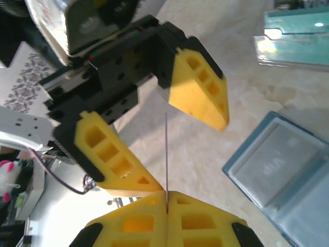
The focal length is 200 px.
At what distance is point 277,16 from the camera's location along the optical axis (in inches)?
9.93

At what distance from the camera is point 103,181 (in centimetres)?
11.0

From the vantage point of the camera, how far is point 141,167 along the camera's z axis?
117mm

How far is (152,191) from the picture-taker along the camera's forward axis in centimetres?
11.6

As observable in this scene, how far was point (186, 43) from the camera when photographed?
14.8 centimetres

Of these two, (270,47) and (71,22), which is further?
(270,47)

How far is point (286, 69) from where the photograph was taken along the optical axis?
0.892ft

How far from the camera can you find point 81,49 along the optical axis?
122mm

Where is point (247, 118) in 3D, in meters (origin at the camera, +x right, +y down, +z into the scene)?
(0.119, -0.011, 0.287)

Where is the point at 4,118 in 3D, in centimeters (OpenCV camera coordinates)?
(-29.4, -1.4, 36.6)

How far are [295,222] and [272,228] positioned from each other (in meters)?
0.026

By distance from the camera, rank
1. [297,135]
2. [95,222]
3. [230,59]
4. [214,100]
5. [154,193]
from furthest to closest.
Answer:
1. [230,59]
2. [297,135]
3. [214,100]
4. [154,193]
5. [95,222]

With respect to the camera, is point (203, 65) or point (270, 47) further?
point (270, 47)

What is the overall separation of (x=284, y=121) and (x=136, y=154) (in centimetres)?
29.8

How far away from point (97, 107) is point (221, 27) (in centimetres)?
34.2

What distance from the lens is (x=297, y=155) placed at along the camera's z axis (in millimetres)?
217

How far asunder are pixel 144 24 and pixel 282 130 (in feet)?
0.638
